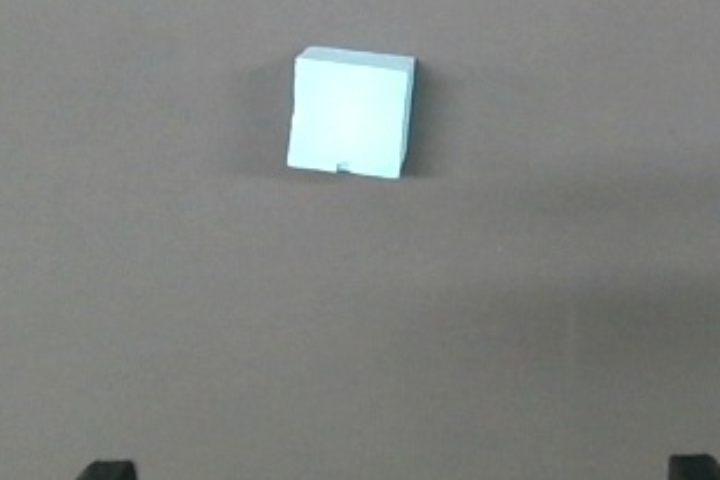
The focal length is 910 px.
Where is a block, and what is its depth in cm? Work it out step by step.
Location: (351, 94)
Edges: (295, 106), (407, 118)
Size in pixels = sqrt((407 - 295)^2 + (118 - 106)^2) = 113 px
Physical size ≈ 5.9 cm
Depth = focal length * physical size / size in pixels = 910 * 5.9 / 113 = 47.5 cm
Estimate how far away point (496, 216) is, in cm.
56.1
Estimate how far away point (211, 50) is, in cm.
53.4
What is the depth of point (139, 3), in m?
0.527
